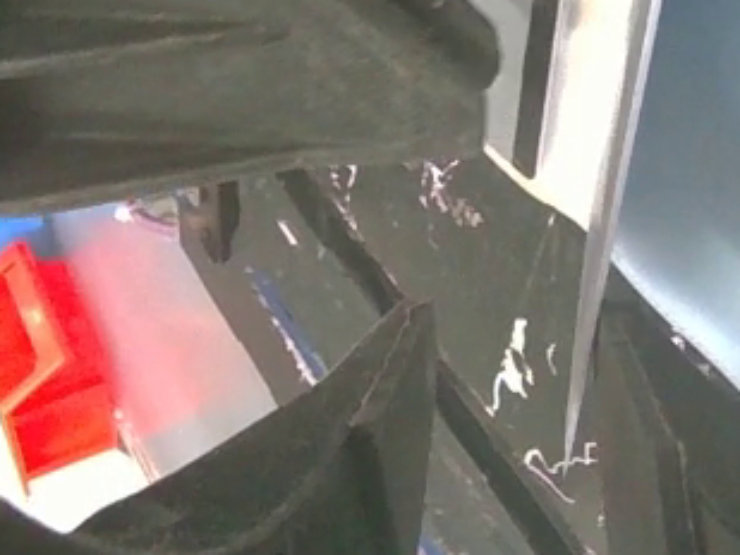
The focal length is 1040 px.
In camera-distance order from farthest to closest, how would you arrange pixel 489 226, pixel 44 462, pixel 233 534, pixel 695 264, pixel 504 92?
1. pixel 44 462
2. pixel 489 226
3. pixel 504 92
4. pixel 695 264
5. pixel 233 534

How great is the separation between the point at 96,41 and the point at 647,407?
0.286ft

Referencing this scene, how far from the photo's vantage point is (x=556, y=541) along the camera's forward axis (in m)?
0.28

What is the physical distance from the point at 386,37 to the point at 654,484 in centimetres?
8.3

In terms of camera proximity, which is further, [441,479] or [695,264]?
[441,479]

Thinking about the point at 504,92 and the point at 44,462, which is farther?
the point at 44,462

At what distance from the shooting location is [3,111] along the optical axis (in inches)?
6.05

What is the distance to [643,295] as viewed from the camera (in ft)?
0.59

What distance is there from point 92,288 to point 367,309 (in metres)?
0.48

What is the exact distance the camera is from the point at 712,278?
157 mm

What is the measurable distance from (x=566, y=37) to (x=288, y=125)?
5.0cm

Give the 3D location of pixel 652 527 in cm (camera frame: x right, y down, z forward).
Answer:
(2.1, 1.9, 7.7)

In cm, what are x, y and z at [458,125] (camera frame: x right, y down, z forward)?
(1.4, -2.3, 15.5)

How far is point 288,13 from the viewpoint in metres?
0.14

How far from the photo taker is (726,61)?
0.14 metres

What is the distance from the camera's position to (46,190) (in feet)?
0.50

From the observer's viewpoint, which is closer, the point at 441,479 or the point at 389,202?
the point at 389,202

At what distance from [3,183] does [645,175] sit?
9.6 cm

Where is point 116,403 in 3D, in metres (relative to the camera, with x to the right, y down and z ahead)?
(-0.200, 0.099, 0.891)

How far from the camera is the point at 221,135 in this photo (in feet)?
0.52

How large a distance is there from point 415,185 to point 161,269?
0.32 metres

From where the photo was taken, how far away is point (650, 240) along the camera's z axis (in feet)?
0.55

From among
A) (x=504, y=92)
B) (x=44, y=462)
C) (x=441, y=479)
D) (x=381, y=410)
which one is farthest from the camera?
(x=44, y=462)
